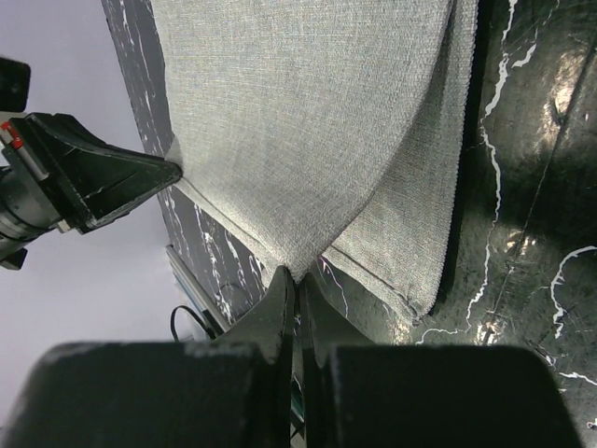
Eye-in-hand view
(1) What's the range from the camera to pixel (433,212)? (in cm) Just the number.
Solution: 15.0
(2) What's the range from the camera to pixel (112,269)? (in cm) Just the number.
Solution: 73.9
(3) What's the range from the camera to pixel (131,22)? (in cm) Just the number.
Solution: 41.0
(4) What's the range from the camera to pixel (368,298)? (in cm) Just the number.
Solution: 21.6
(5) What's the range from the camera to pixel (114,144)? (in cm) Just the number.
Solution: 61.7
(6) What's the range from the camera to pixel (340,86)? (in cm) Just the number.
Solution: 16.2
